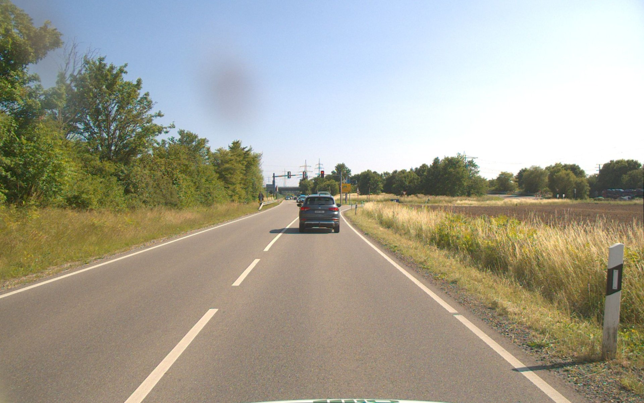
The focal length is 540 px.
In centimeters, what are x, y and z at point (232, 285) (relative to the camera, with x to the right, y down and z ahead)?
(-161, 143, 925)

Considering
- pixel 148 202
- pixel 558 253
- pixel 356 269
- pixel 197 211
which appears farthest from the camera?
pixel 197 211

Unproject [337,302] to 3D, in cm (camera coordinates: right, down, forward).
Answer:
(15, 145, 790)

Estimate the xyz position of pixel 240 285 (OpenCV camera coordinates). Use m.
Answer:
(-1.49, 1.43, 9.32)

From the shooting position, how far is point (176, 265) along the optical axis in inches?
468

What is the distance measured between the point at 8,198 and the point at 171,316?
1299 cm

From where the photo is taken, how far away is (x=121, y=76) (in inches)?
1131

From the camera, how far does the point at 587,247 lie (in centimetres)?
916

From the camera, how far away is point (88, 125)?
2718cm

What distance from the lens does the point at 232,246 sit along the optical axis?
16400 mm

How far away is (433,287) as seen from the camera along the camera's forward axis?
30.7 ft

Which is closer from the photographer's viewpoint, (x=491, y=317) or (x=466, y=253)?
(x=491, y=317)

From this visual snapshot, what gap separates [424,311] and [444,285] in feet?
8.01

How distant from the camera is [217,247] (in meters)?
16.1

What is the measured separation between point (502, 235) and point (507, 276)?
7.81ft

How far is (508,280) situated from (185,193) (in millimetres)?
29375

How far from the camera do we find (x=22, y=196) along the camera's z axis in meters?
17.4

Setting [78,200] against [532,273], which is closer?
[532,273]

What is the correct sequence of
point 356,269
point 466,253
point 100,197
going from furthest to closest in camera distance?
point 100,197 → point 466,253 → point 356,269

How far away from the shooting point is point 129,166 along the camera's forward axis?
28504mm

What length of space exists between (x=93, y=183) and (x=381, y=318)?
18090 mm

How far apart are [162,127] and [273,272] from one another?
21800 millimetres

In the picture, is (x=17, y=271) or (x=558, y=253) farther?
(x=17, y=271)
